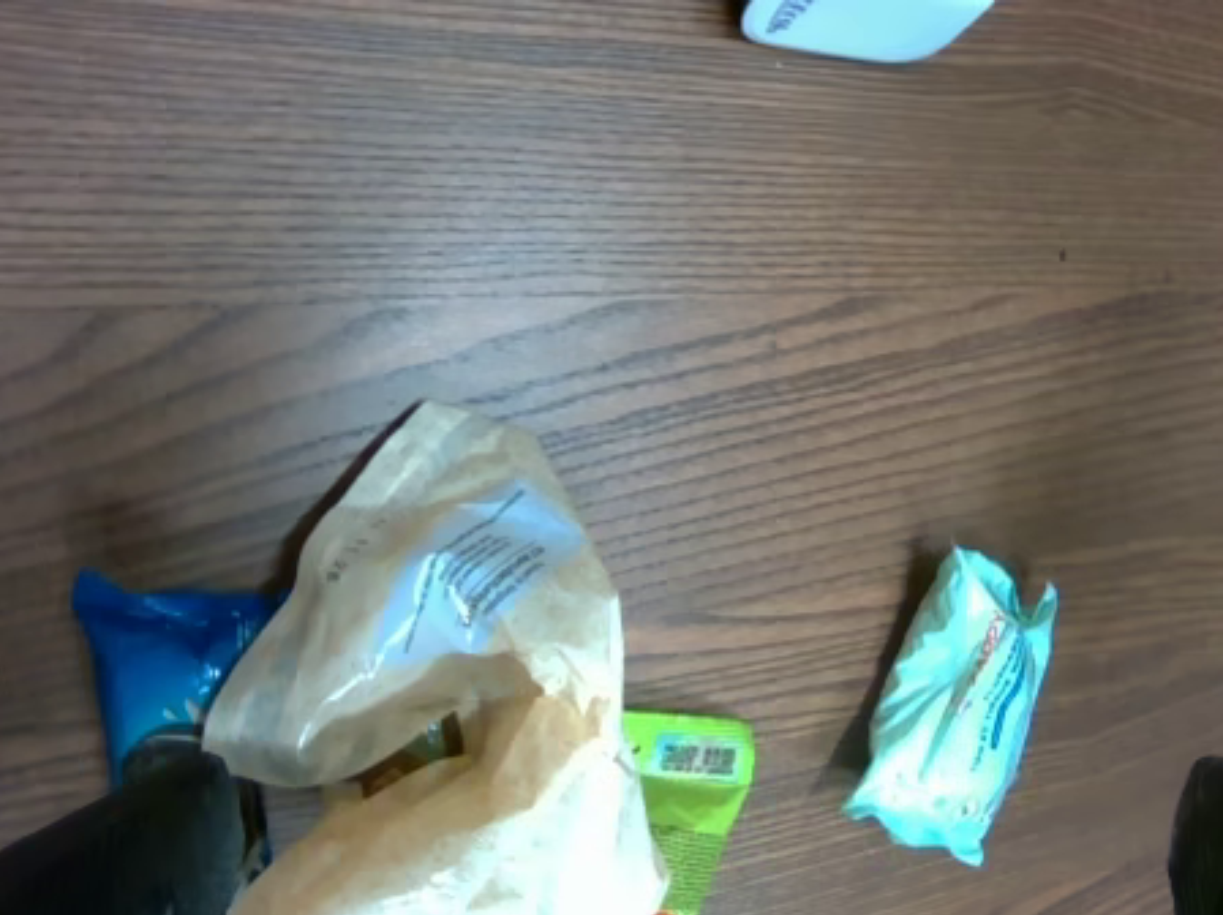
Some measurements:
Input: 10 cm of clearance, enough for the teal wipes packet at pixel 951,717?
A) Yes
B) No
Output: A
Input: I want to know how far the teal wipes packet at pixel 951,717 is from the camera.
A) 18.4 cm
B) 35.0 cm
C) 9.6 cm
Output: B
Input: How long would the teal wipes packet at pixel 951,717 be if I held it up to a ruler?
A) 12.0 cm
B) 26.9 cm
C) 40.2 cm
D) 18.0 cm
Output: A
